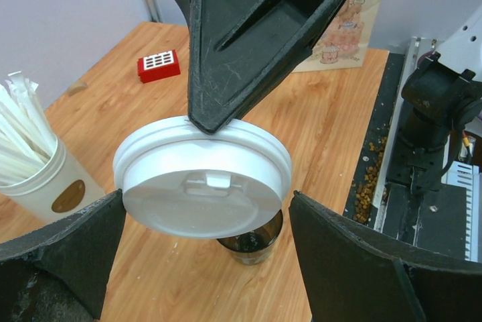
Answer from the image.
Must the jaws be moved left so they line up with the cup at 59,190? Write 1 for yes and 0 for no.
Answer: 1
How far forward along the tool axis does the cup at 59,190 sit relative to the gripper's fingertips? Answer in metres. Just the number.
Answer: 0.148
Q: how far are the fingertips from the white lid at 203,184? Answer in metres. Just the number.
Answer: 0.028
